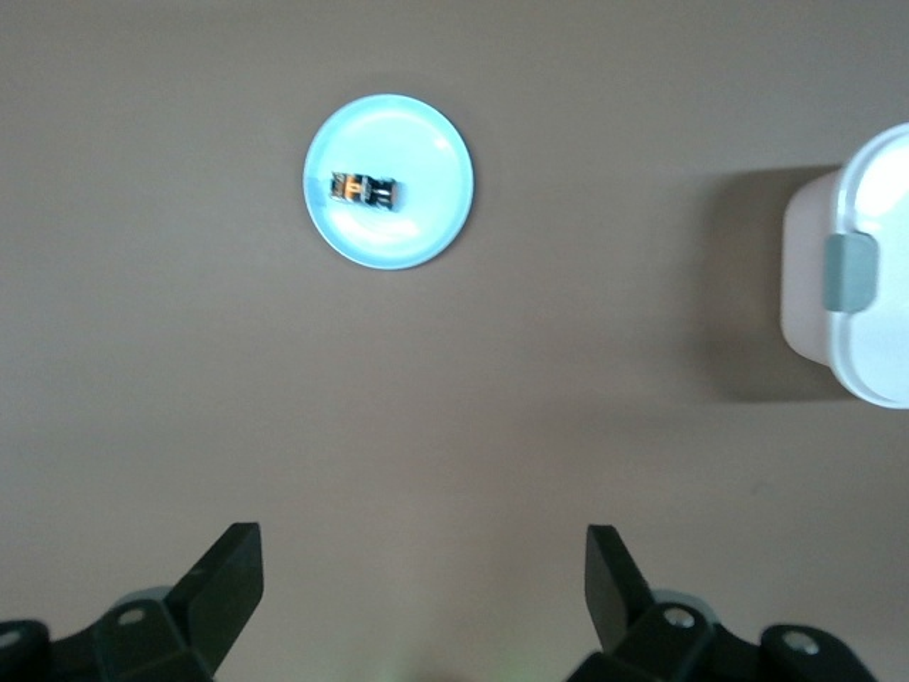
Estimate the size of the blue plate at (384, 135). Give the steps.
Physical size: about 18.6 cm
Opposite edges: (328, 121), (449, 242)
Apparent size = sqrt((449 - 328)^2 + (242 - 121)^2) = 171 px
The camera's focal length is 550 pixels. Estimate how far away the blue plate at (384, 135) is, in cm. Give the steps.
Depth = focal length * physical size / apparent size = 550 * 18.6 / 171 = 59.8 cm
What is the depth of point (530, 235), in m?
0.616
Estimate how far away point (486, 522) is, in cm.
66.4
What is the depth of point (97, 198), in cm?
63.6
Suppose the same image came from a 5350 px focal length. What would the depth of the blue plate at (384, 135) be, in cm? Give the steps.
Depth = focal length * physical size / apparent size = 5350 * 18.6 / 171 = 581.9 cm
